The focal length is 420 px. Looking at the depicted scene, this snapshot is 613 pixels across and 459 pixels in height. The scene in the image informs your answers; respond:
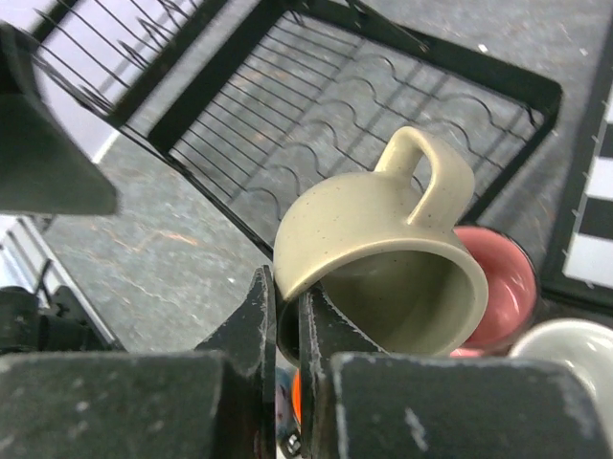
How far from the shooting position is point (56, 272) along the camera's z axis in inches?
25.04

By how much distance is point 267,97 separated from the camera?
0.562m

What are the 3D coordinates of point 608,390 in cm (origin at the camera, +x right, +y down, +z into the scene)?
(18.3, 9.8, 25.4)

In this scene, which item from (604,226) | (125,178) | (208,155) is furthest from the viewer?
(125,178)

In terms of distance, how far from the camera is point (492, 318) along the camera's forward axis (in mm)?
273

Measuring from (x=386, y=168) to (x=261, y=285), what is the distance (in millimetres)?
57

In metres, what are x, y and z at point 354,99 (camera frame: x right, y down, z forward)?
(0.058, -0.155, 0.497)

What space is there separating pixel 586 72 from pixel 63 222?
0.747 m

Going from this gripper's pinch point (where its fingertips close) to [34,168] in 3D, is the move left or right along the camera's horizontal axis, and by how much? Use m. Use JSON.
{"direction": "left", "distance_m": 0.129}

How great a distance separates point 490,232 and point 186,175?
1.403 feet

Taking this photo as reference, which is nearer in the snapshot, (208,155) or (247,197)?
(247,197)

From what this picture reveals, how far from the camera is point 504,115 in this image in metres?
0.419

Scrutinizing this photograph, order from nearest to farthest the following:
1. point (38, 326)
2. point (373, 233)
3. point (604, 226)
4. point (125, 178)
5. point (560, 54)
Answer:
point (373, 233) → point (604, 226) → point (560, 54) → point (38, 326) → point (125, 178)

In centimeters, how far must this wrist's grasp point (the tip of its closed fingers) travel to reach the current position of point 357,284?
3.6

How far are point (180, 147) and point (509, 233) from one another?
0.445 m

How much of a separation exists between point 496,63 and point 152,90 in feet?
1.024

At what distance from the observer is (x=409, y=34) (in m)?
0.446

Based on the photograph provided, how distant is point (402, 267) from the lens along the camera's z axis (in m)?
0.166

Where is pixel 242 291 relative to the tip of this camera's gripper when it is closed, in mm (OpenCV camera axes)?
(-70, 57, 343)

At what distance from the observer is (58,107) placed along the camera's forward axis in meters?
0.678

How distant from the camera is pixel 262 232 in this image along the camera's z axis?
496 mm

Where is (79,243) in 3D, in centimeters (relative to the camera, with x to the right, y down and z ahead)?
(-35.8, 2.2, 64.2)

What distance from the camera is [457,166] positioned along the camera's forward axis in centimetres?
11.3

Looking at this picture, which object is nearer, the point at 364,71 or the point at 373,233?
the point at 373,233

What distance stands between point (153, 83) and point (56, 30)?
7.82 inches

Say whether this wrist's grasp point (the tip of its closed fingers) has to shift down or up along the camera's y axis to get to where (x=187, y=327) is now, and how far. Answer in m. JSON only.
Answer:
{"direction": "down", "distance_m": 0.104}

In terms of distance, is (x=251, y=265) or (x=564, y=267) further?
(x=251, y=265)
